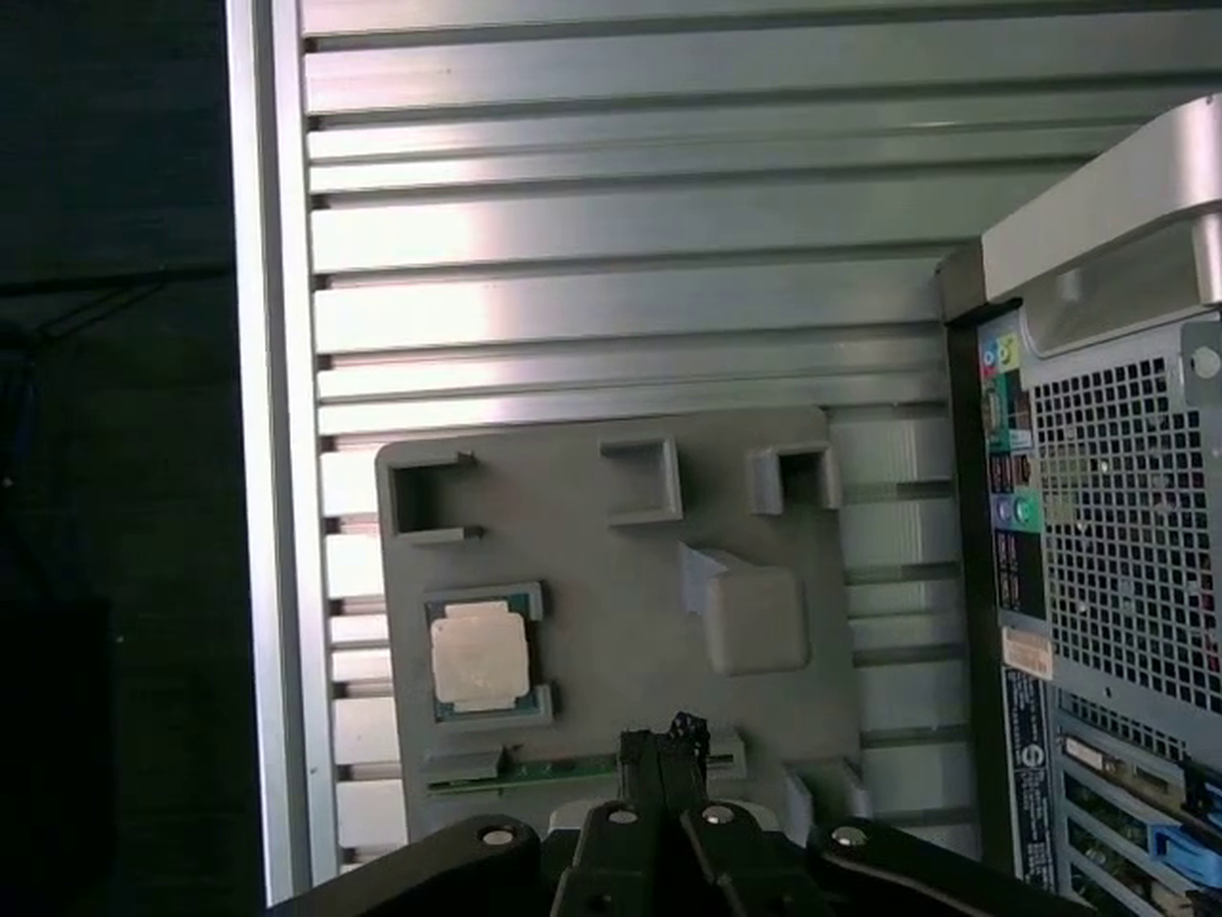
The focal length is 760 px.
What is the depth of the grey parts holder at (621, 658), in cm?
36.2
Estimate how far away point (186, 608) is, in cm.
118.8
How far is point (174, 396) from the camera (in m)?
1.203
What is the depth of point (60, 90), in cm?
122.9
